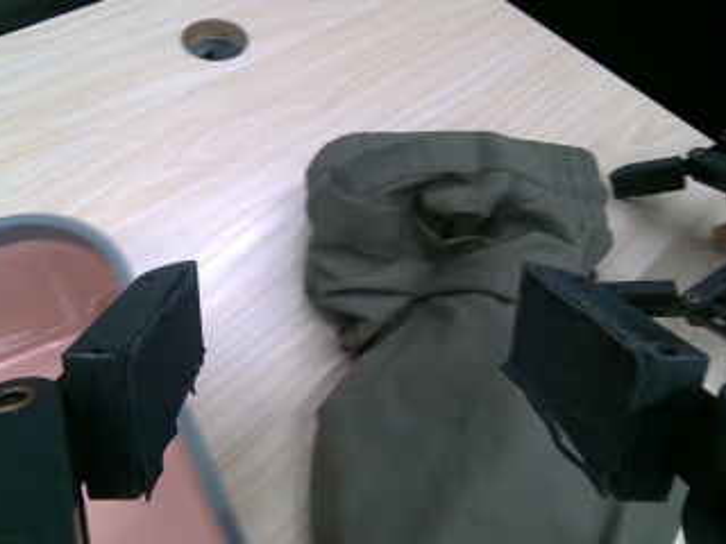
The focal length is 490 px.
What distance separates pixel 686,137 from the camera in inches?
15.7 inches.
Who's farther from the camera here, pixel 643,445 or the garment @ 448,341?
The garment @ 448,341.
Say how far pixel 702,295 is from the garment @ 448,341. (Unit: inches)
5.9 inches.
